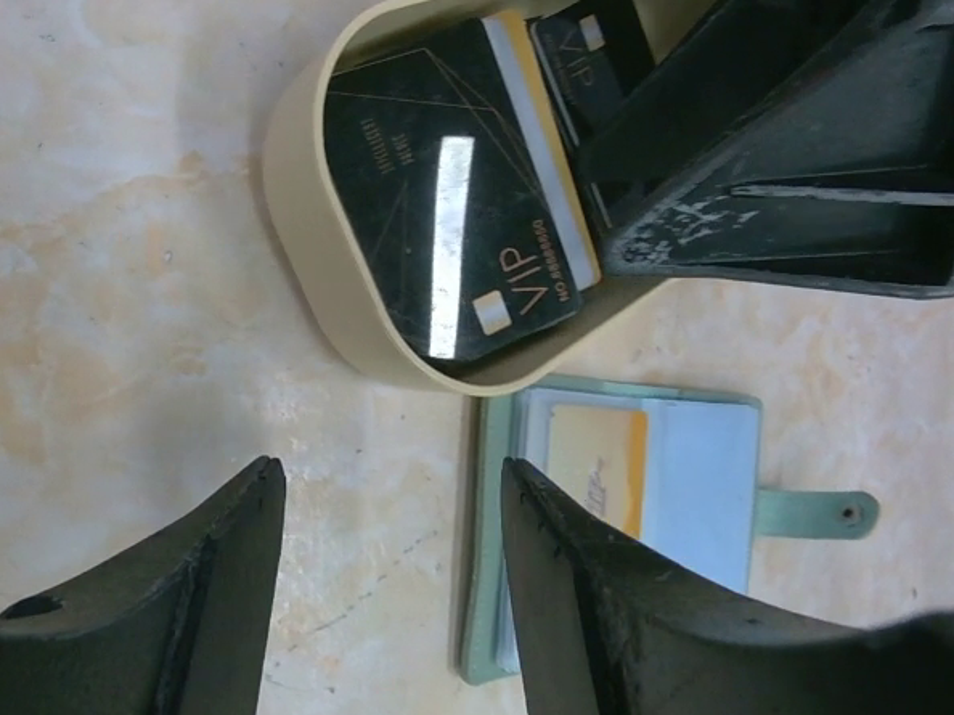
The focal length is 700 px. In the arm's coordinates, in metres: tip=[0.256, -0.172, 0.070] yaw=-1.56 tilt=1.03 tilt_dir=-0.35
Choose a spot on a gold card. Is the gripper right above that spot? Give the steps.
Gold card: at (598, 434)
Spot straight below the gripper: (289, 463)
Gap right in the picture ≈ 0.114 m
Gap up in the picture ≈ 0.008 m
Picture right, in the arm's axes = (cos(yaw), sin(yaw)) = (cos(-1.56), sin(-1.56)) = (0.011, -1.000)
Picture up, in the arm's axes = (-sin(yaw), cos(yaw)) = (1.000, 0.011)
Move = gap right × picture right + gap up × picture up = 0.114 × (0.011, -1.000) + 0.008 × (1.000, 0.011) = (0.009, -0.114) m
Goal = tip + move = (0.256, -0.172) + (0.009, -0.114) = (0.265, -0.286) m
Distance to move = √(0.009² + (-0.114)²) = 0.114 m
Lined up (within 0.02 m)? 0.114 ≥ 0.02, so no
